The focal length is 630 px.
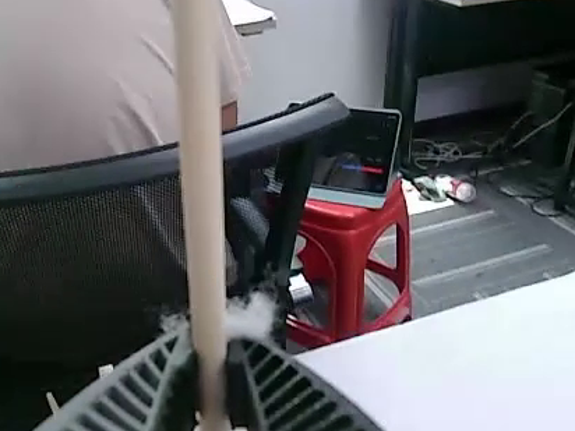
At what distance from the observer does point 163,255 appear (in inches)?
26.25

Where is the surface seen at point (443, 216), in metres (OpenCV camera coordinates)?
(0.518, 0.005, 2.155)

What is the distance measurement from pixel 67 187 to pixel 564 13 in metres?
2.469

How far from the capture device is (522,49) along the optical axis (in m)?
2.499

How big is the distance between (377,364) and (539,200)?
1.901 m

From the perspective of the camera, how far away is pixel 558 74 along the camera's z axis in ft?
8.037

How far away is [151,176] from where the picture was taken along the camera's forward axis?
48.2cm

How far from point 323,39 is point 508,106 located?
939 millimetres

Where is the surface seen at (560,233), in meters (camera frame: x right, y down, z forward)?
(0.853, 0.057, 2.055)

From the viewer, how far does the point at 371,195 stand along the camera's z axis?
1.396m

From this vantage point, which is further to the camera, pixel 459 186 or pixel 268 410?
pixel 459 186

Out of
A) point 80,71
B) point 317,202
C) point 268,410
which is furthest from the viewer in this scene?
point 317,202

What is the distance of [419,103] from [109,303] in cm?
208.8

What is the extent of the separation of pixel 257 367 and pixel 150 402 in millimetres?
22

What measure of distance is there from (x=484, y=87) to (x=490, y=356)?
7.528 feet

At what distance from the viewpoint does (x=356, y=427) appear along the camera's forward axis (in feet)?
0.324

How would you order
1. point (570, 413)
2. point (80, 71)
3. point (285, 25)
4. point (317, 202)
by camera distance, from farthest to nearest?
1. point (285, 25)
2. point (317, 202)
3. point (80, 71)
4. point (570, 413)

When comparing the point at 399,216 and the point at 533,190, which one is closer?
the point at 399,216

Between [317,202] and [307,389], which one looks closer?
[307,389]

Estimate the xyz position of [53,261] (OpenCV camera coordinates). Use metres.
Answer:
(-0.236, 0.047, 0.622)

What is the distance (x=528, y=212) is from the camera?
85.43 inches

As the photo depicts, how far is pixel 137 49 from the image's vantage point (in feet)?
2.165

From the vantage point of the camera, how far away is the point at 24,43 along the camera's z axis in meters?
0.624
